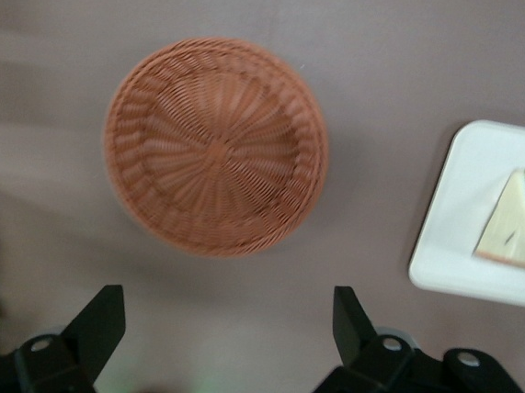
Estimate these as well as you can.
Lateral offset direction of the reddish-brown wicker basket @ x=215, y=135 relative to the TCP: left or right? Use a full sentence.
To reach the reddish-brown wicker basket, the hand has to go left.
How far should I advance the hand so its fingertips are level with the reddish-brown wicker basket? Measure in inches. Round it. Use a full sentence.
Only counting the approach direction, the reddish-brown wicker basket is forward of the fingertip plane by 14 inches.
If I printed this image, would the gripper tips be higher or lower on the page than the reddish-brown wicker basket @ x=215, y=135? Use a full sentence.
In the image, the gripper tips appear lower than the reddish-brown wicker basket @ x=215, y=135.
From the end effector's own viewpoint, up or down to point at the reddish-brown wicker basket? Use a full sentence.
Pointing the TCP at the reddish-brown wicker basket means moving it in the image up.
